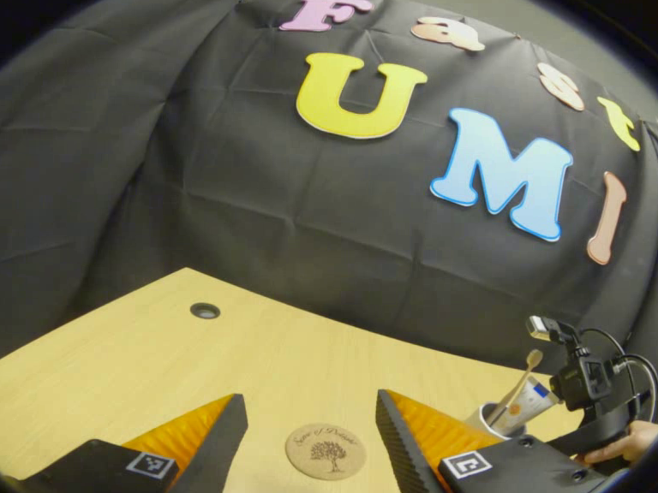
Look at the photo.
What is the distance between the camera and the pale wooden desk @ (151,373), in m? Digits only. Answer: 0.280
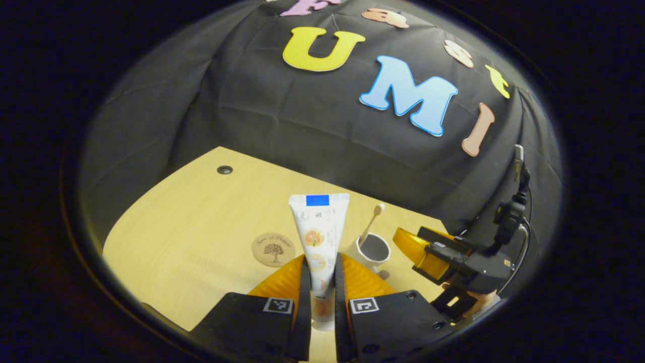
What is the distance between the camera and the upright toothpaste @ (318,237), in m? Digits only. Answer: 0.096
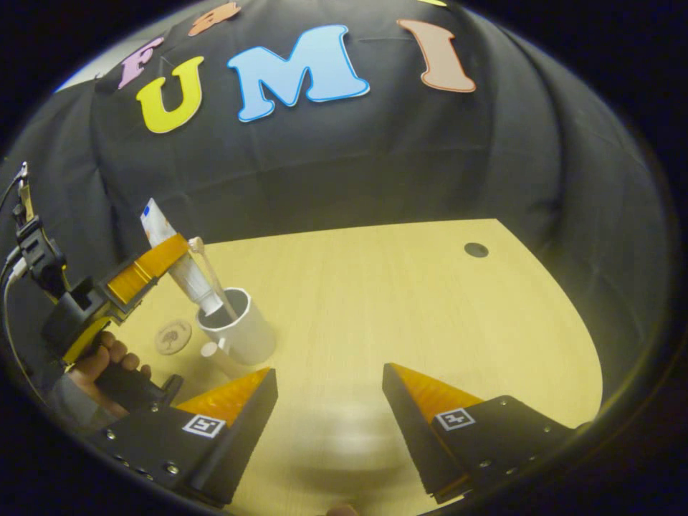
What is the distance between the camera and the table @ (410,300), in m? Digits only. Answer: 0.349
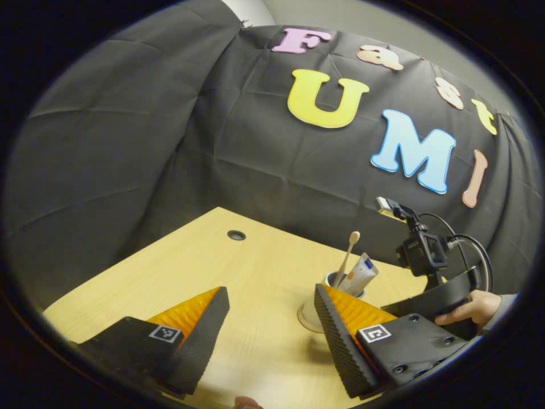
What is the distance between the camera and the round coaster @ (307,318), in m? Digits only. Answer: 0.302
